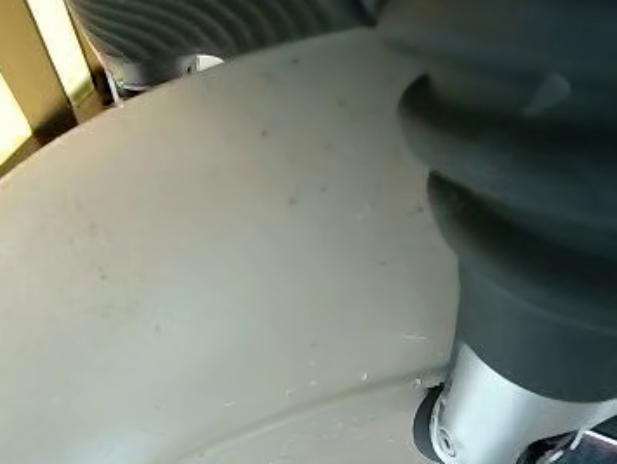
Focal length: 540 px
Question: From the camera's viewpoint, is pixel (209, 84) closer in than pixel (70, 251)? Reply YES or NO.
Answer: YES

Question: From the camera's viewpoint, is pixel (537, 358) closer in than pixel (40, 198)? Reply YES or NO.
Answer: YES

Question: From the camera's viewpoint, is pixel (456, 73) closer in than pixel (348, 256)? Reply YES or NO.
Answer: YES

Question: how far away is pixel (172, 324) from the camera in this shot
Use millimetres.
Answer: Maybe 130mm.

